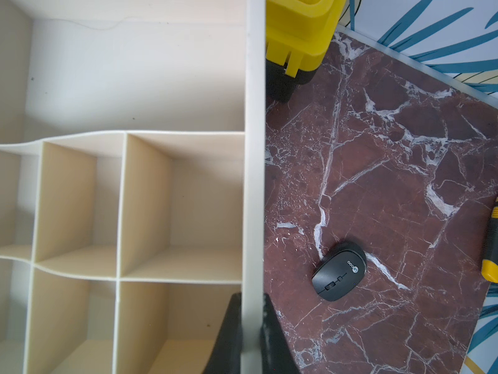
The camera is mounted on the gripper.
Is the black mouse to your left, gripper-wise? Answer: no
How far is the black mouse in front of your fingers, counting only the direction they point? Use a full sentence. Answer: Measured along the approach axis, the fingertips are short of the black mouse by 7.1 inches.
